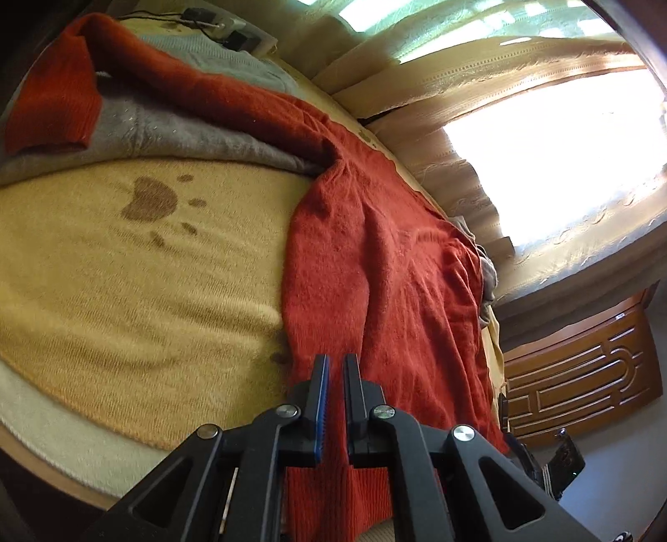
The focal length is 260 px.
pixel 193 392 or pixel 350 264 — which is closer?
pixel 193 392

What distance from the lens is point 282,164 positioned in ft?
0.728

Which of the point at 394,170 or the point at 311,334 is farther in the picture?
the point at 394,170

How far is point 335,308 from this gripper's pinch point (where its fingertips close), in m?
0.068

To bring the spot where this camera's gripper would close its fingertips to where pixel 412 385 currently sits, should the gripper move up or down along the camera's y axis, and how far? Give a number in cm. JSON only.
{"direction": "down", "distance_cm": 5.2}

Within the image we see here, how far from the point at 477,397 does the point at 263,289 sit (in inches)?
13.65

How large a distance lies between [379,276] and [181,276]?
0.178m

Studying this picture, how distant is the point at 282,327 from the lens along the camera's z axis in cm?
16.5

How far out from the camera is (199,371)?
0.116 meters

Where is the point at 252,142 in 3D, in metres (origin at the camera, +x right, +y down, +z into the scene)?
(-0.074, -0.131, 0.185)

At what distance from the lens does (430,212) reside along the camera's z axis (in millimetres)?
533

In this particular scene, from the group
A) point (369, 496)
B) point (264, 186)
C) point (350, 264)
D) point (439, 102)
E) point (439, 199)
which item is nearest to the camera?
point (369, 496)

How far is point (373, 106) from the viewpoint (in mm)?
443

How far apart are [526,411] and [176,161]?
2.365m

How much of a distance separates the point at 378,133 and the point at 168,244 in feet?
1.848

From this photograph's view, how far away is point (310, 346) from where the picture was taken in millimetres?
164

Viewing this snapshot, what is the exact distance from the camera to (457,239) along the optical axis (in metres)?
0.534

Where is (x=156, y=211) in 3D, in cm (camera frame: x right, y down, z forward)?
(-11.1, -5.1, 12.3)

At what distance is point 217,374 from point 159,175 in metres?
0.136

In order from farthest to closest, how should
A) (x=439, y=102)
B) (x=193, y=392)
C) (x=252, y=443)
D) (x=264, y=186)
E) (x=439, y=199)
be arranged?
(x=439, y=199) → (x=439, y=102) → (x=264, y=186) → (x=193, y=392) → (x=252, y=443)

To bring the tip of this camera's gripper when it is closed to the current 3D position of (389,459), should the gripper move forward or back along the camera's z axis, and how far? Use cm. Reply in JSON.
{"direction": "back", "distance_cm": 6.6}

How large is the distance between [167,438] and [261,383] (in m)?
0.066

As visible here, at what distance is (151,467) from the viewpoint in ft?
0.245

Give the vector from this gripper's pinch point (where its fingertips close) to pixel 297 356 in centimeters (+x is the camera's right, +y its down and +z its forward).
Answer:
(-2.4, 0.3, 2.3)

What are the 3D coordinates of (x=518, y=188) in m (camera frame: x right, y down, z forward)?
(0.539, -0.316, 0.576)

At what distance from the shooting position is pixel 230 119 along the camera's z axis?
16.5 centimetres

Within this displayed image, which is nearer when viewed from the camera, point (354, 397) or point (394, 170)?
point (354, 397)
